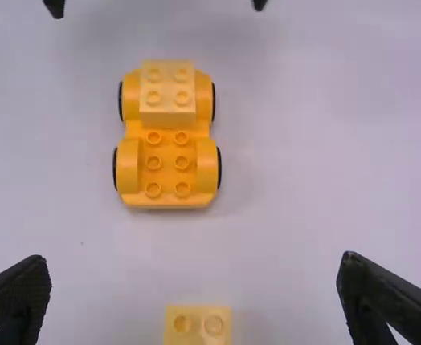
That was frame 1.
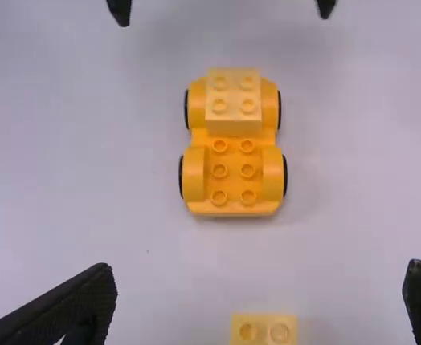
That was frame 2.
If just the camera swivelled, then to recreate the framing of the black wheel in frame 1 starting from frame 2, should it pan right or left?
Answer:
Right
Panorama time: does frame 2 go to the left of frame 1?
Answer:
Yes
